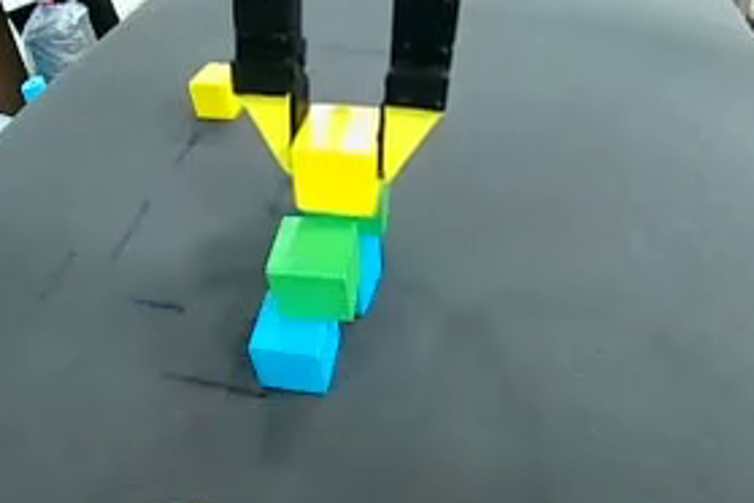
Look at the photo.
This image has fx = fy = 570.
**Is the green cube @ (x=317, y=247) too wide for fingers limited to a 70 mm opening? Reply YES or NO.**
NO

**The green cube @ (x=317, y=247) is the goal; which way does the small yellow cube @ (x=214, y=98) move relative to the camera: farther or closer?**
closer

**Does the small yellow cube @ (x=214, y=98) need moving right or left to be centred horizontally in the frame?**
right

